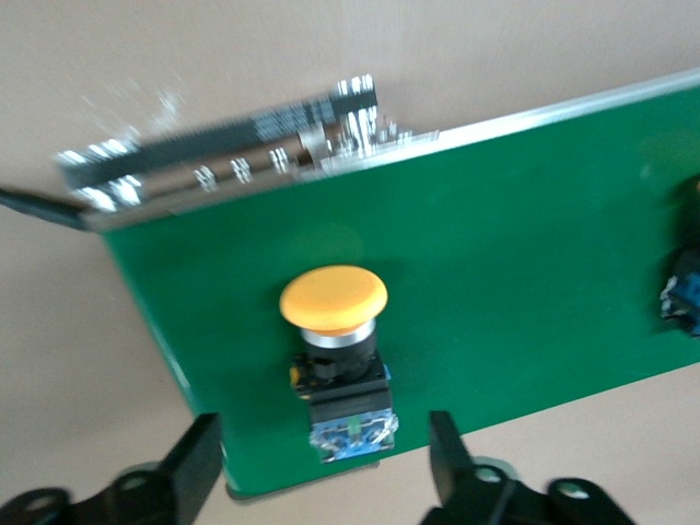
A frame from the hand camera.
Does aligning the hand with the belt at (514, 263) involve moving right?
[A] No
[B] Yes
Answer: B
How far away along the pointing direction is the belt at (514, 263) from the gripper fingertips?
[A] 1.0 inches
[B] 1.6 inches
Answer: A
